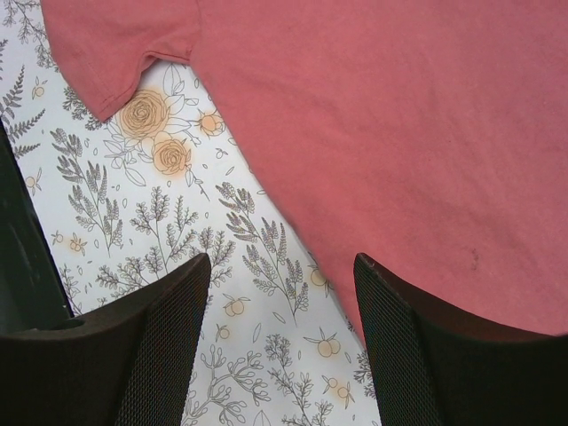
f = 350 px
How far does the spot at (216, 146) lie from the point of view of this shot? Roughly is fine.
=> It's about 0.25 m away.
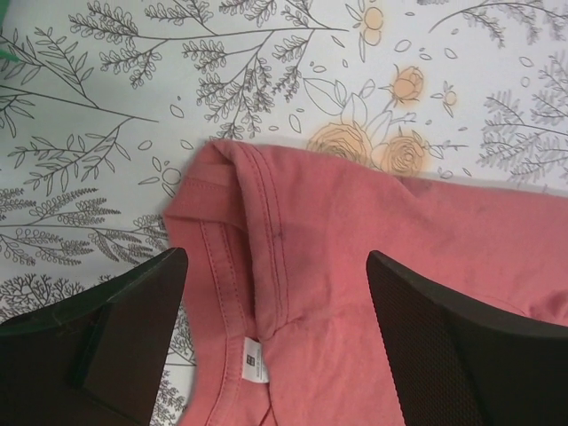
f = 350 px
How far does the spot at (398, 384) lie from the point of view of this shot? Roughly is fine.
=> It's about 0.11 m away.
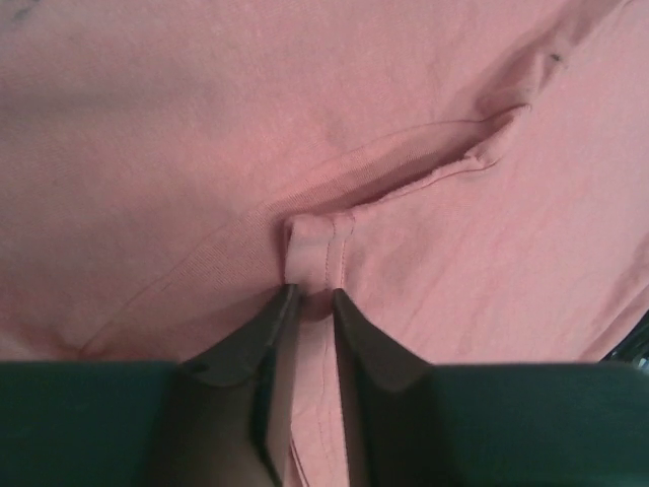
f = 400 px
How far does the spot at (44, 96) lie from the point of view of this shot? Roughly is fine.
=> It's about 0.08 m away.
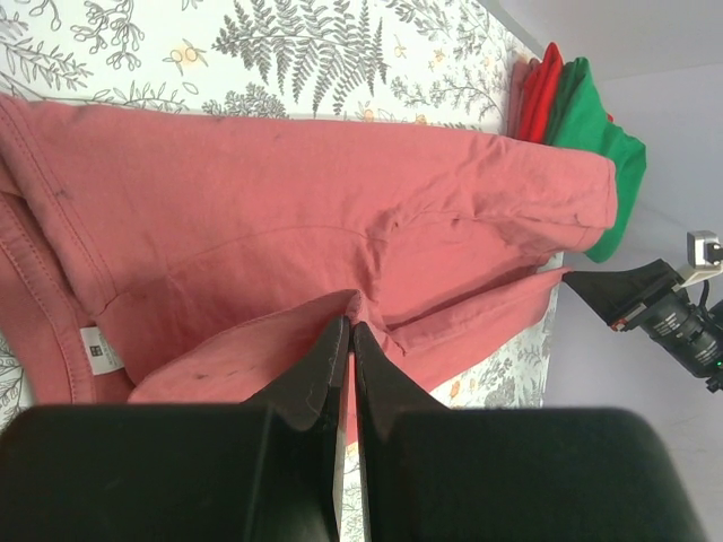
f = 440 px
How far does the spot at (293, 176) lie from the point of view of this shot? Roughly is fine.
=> It's about 0.29 m away.
